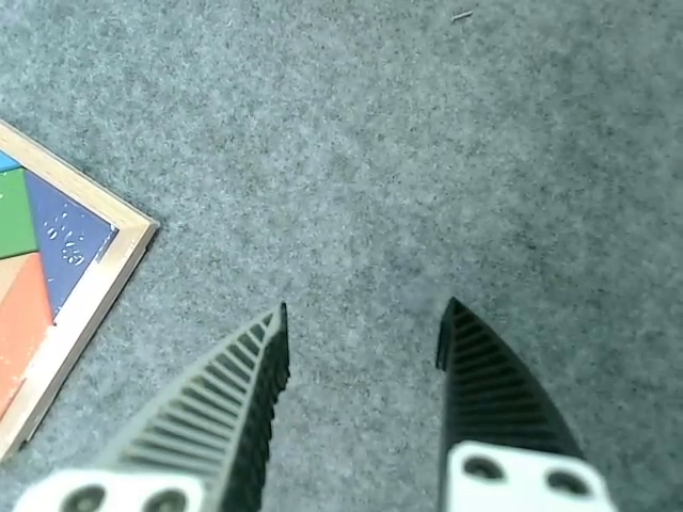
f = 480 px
Prompt: Estimate the camera's range to the spot at column 656, row 474. Use m. Format: JSON
Response: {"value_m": 0.184}

Prompt: Estimate the distance between the camera and the spot at column 348, row 354. Use m. Format: JSON
Response: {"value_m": 0.188}

Prompt: Who's closer to the camera, the spot at column 554, row 460 or the spot at column 435, row 159? Format: JSON
Response: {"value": "spot at column 554, row 460"}

Prompt: What's the depth to the spot at column 141, row 168 (m)? Format: JSON
Response: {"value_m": 0.196}

